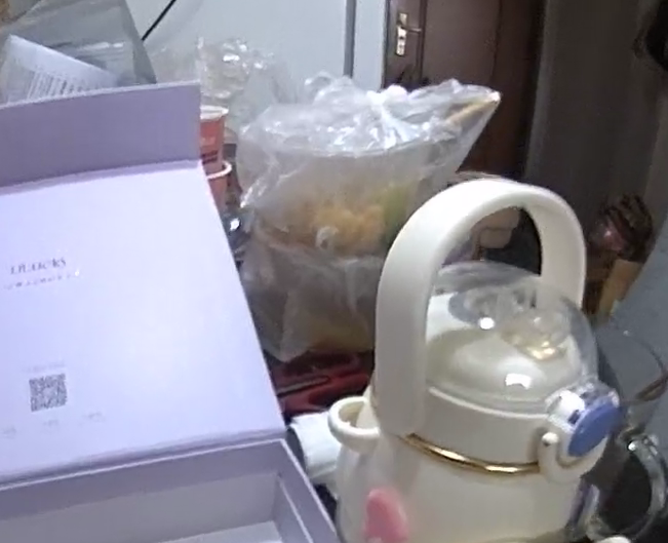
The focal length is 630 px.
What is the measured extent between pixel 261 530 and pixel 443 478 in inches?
5.78

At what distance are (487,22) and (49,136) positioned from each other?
12.012 ft

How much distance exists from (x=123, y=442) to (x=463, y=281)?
0.559ft

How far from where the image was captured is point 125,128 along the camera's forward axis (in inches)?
15.80

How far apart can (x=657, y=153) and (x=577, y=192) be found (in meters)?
0.963

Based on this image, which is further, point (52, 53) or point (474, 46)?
point (474, 46)

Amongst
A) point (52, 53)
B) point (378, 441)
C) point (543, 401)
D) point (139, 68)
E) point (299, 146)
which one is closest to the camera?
point (543, 401)

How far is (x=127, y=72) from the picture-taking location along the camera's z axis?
50.9 cm

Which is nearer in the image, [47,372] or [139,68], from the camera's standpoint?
[47,372]

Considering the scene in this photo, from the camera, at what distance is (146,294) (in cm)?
33.6

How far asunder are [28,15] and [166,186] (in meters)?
0.272

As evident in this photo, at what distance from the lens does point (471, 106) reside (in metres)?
0.422

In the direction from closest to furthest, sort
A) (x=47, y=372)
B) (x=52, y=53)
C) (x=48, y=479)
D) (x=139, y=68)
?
(x=48, y=479)
(x=47, y=372)
(x=52, y=53)
(x=139, y=68)

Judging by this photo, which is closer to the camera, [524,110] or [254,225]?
[254,225]

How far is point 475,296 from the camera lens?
20.9 centimetres

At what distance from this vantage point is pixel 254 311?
1.550 feet

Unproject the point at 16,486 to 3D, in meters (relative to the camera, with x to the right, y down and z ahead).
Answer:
(-0.144, 0.091, 0.248)

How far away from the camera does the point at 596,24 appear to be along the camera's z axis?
9.474 feet

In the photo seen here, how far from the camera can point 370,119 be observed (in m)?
0.420

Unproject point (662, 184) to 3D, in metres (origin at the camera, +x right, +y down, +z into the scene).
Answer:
(1.215, -0.400, 2.147)

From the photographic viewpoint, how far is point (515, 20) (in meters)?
3.538

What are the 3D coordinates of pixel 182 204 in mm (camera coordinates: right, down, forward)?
(-94, -45, 392)

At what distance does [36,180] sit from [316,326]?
0.225m
